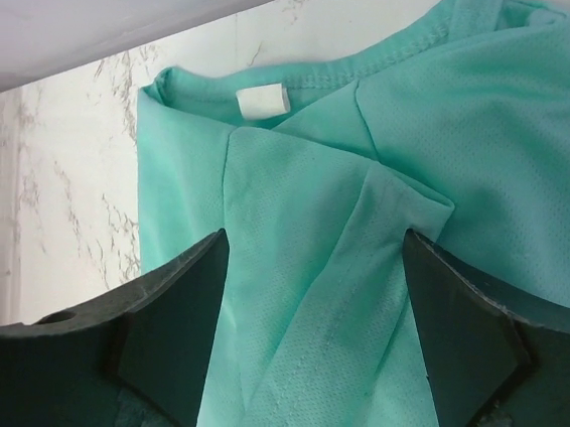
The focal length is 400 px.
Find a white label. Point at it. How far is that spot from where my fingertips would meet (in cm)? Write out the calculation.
Where the fingertips would meet: pixel (315, 242), depth ≈ 14.9 cm
White label: pixel (265, 101), depth ≈ 18.2 cm
Forward = object depth - fingertip depth = 18.2 - 14.9 = 3.3 cm
Right of the fingertips ≈ -2.3 cm
Down from the fingertips ≈ -6.0 cm
Straight-line distance = √(forward² + right² + down²) = √(3.3² + (-2.3)² + (-6.0)²) = 7.2 cm
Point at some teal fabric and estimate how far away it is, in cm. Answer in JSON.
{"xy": [453, 131], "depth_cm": 13.3}
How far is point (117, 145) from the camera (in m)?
0.267
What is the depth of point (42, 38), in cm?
25.8
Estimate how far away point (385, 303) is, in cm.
14.3
